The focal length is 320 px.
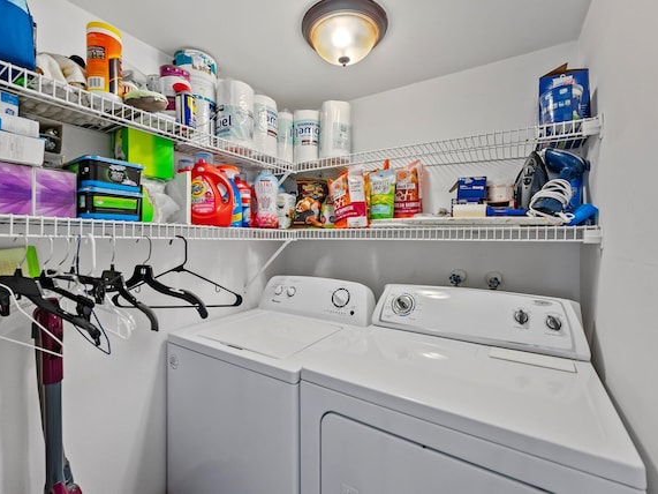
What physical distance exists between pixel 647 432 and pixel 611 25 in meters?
1.11

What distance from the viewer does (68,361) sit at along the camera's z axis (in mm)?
1163

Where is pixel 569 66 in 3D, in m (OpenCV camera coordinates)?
(1.10, -0.82, 1.49)

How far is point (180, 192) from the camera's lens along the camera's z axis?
1.27 m

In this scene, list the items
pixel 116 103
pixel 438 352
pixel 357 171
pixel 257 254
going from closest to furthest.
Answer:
pixel 116 103 → pixel 438 352 → pixel 357 171 → pixel 257 254

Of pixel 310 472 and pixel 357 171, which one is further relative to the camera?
pixel 357 171

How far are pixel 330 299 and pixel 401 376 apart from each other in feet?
2.40

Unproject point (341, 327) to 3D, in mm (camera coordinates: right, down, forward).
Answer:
(61, 392, 1574)

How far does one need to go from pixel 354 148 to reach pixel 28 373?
1.82 metres

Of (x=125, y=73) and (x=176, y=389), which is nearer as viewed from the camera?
(x=125, y=73)

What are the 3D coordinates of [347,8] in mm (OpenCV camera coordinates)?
(66, -867, 1174)

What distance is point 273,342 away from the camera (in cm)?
134

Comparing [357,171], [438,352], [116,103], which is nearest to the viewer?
[116,103]

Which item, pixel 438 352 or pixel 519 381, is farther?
pixel 438 352

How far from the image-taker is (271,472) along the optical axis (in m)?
1.10

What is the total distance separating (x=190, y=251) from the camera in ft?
5.21

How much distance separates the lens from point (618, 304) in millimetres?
948

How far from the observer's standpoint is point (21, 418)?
105 centimetres

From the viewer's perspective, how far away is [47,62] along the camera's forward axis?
93 cm

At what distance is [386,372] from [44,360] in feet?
3.48

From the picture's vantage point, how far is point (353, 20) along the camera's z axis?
1.21m

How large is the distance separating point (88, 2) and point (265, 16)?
2.14 ft

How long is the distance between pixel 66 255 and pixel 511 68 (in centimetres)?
208
